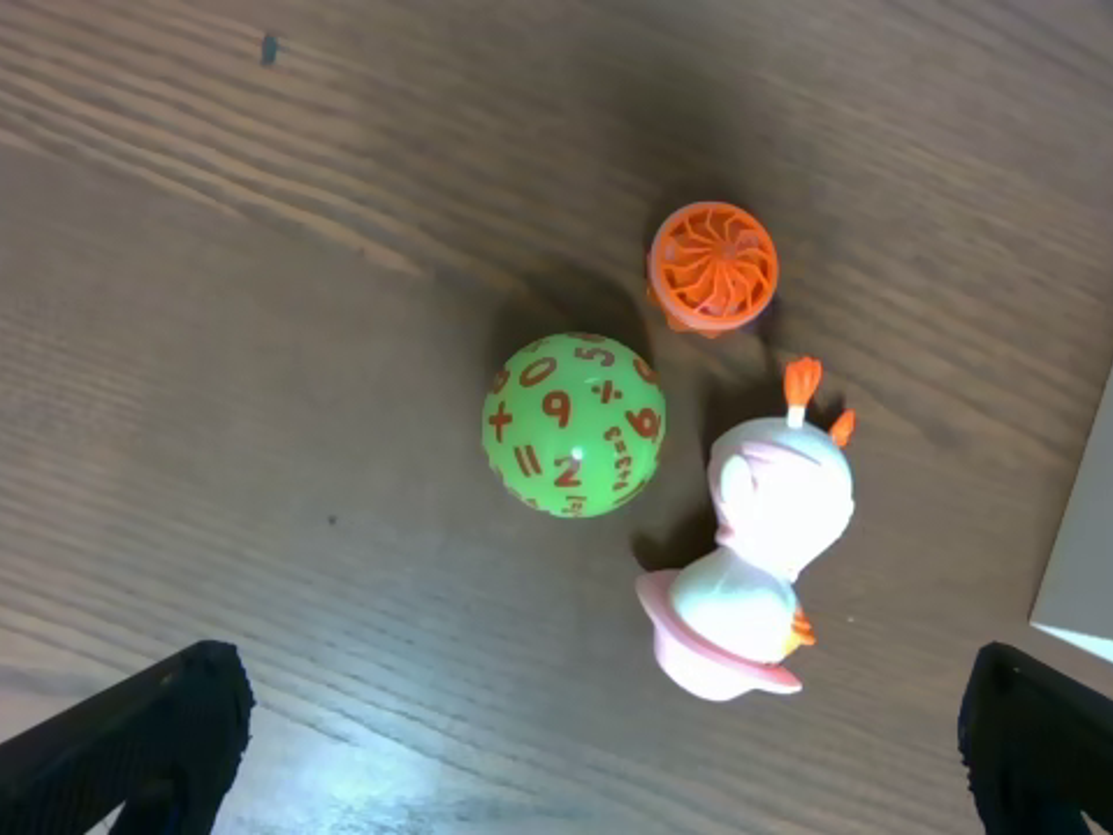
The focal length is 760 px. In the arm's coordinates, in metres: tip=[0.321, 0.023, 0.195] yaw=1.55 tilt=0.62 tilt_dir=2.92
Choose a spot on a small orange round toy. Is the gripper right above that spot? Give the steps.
Small orange round toy: pixel (713, 256)
Where the gripper would land: (513, 580)
Offset right in the image ≈ 0.073 m
Offset up in the image ≈ 0.127 m
Image right, in the arm's axes = (cos(yaw), sin(yaw)) = (cos(1.55), sin(1.55)) = (0.021, 1.000)
Image up, in the arm's axes = (-sin(yaw), cos(yaw)) = (-1.000, 0.021)
Move = offset right × image right + offset up × image up = 0.073 × (0.021, 1.000) + 0.127 × (-1.000, 0.021) = (-0.125, 0.076) m
New position = tip + move = (0.321, 0.023) + (-0.125, 0.076) = (0.196, 0.099) m
Distance to move = √((-0.125)² + 0.076²) = 0.146 m
Lined up (within 0.02 m)? 0.146 ≥ 0.02, so no
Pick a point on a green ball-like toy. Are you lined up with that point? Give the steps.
Green ball-like toy: pixel (573, 404)
Where the gripper would land: (513, 580)
Offset right in the image ≈ 0.015 m
Offset up in the image ≈ 0.059 m
Image right, in the arm's axes = (cos(yaw), sin(yaw)) = (cos(1.55), sin(1.55)) = (0.021, 1.000)
Image up, in the arm's axes = (-sin(yaw), cos(yaw)) = (-1.000, 0.021)
Move = offset right × image right + offset up × image up = 0.015 × (0.021, 1.000) + 0.059 × (-1.000, 0.021) = (-0.059, 0.016) m
New position = tip + move = (0.321, 0.023) + (-0.059, 0.016) = (0.262, 0.039) m
Distance to move = √((-0.059)² + 0.016²) = 0.061 m
Lined up (within 0.02 m)? 0.061 ≥ 0.02, so no
